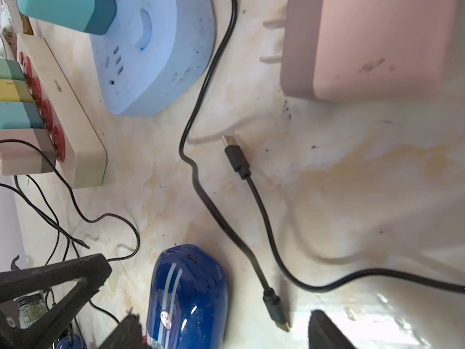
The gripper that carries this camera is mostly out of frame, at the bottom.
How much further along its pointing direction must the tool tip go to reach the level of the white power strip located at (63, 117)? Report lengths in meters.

0.210 meters from the fingertips.

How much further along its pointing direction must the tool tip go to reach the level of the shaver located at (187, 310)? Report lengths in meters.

0.039 meters from the fingertips.

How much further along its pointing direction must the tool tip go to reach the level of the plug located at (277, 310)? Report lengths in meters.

0.029 meters from the fingertips.

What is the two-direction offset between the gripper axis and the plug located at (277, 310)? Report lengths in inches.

The sideways and vertical offset from the gripper's axis to the plug located at (277, 310) is 1.0 inches to the right and 1.0 inches down.

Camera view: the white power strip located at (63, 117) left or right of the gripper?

Confirmed: left.

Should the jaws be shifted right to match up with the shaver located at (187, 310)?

no

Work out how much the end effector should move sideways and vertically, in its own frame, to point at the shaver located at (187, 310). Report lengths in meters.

Move 0.021 meters to the left and 0.039 meters down.

